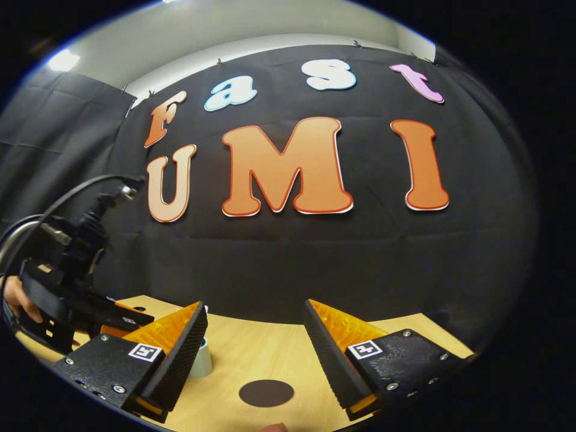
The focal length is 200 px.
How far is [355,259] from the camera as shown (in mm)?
456

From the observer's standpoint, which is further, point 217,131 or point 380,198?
point 217,131

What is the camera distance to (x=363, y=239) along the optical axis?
1.478ft

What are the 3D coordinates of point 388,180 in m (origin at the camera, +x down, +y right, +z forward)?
(-0.100, 0.258, 0.432)

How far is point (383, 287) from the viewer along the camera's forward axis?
0.436m

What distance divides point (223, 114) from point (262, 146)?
0.782 ft

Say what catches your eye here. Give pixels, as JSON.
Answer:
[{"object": "coaster", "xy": [266, 393]}]

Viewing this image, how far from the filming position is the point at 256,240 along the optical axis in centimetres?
51.9

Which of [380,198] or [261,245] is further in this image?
[261,245]

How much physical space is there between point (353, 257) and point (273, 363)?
0.341 meters

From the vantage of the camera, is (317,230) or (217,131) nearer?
(317,230)

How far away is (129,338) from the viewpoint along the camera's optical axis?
56 mm

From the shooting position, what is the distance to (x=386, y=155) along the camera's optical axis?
17.01 inches

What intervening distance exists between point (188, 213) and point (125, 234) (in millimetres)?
458

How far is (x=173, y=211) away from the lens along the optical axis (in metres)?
0.603

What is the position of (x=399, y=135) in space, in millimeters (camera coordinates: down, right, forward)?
(-249, 323, 421)

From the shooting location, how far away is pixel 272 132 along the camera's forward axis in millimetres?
508

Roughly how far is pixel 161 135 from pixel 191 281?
2.357ft
